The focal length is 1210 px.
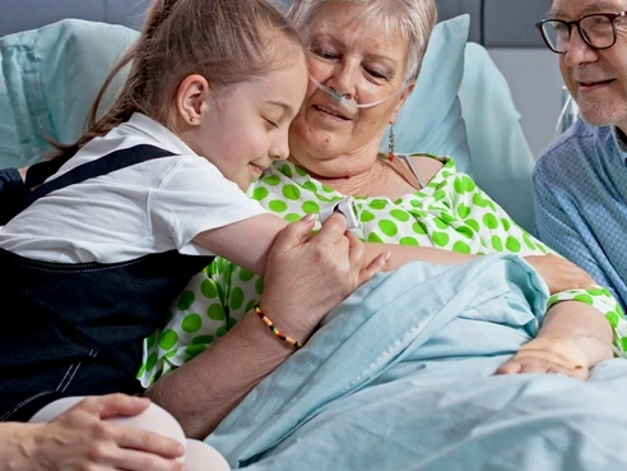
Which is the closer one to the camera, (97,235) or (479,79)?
(97,235)

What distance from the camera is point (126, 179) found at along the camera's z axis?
1538 millimetres

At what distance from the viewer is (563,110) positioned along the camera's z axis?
8.83 ft

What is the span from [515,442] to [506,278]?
1.68 feet

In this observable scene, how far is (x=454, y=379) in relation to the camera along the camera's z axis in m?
1.45

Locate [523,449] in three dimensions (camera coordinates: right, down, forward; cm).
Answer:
(20, 21, 117)

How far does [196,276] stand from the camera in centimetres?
173

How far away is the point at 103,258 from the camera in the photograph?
4.93ft

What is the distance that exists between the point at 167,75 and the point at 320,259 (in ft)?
1.14

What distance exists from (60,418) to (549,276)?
32.4 inches

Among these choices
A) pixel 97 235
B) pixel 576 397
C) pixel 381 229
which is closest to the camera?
pixel 576 397

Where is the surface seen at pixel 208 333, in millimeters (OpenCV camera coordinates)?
(-149, 139, 1721)

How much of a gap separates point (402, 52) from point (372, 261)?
41 centimetres

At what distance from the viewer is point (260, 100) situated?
5.38 feet

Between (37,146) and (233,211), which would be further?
(37,146)

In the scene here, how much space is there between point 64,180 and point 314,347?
39 cm

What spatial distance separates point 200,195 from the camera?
150 centimetres

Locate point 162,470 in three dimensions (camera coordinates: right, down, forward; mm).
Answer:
(-160, 249, 1287)

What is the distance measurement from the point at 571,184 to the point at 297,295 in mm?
772

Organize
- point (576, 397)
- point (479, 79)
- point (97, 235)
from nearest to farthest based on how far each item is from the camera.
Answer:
point (576, 397) < point (97, 235) < point (479, 79)

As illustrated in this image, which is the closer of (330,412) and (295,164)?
(330,412)

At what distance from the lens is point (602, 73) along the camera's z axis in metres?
2.03

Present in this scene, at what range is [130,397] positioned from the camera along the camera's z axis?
1323 millimetres
